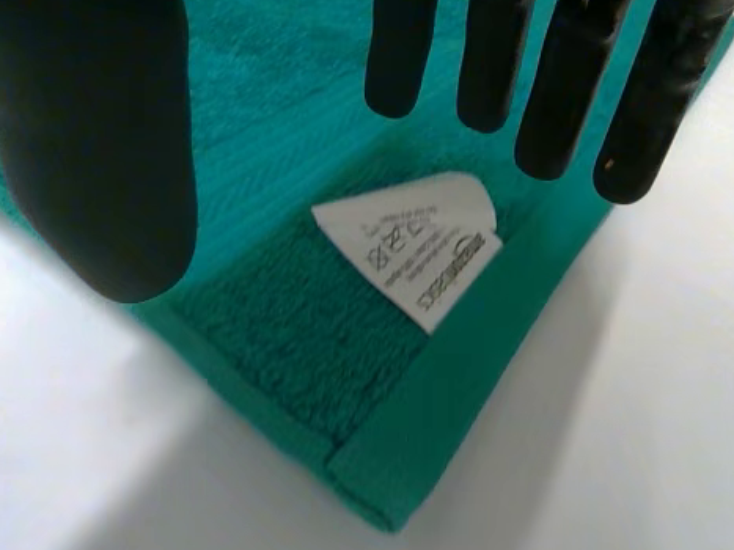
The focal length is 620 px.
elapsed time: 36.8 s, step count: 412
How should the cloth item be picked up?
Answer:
Pinch a fold or the corner gently.
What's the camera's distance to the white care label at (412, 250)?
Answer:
The distance between the lens and the white care label at (412, 250) is 203 millimeters.
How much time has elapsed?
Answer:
The elapsed time is 36.8 s.
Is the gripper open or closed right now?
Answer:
Open.
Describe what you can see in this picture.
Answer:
A green towel lies on a plain white surface, with one corner pointing toward the bottom of the view. A white tag with printed text and symbols is attached near its edge. Black gripper fingers reach in from the top.
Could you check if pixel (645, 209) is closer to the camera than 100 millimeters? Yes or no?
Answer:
no
